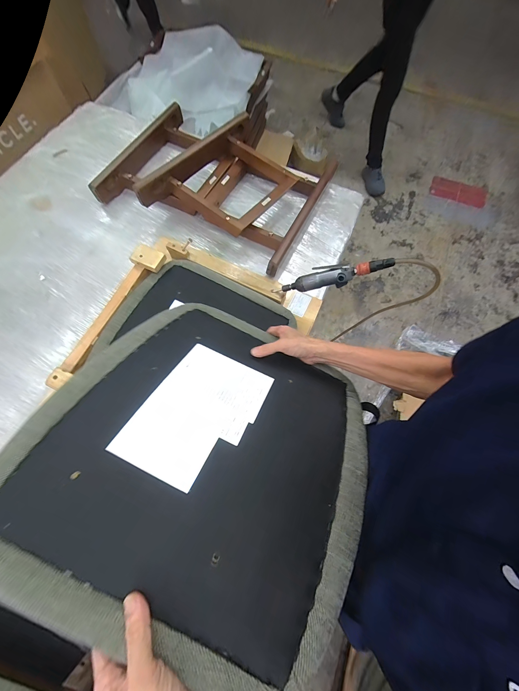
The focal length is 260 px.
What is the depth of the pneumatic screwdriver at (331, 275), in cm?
61.7
